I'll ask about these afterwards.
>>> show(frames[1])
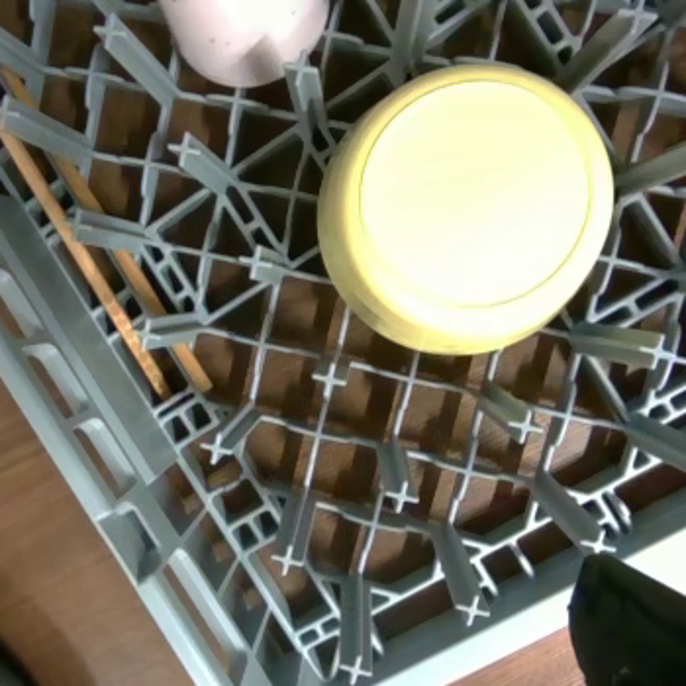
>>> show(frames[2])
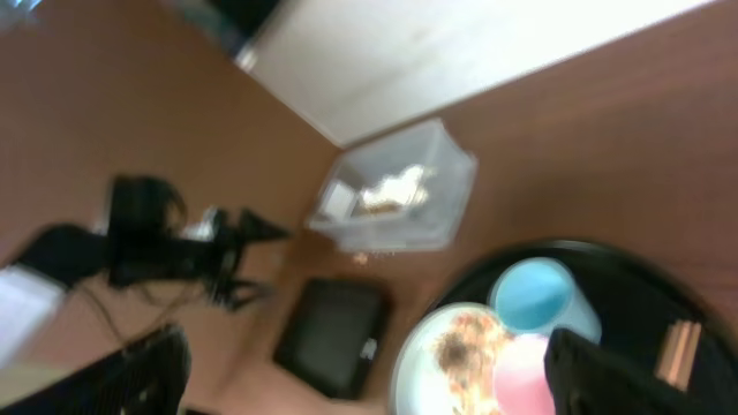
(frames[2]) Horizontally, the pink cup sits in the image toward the right.
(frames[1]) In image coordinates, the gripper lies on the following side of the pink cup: right.
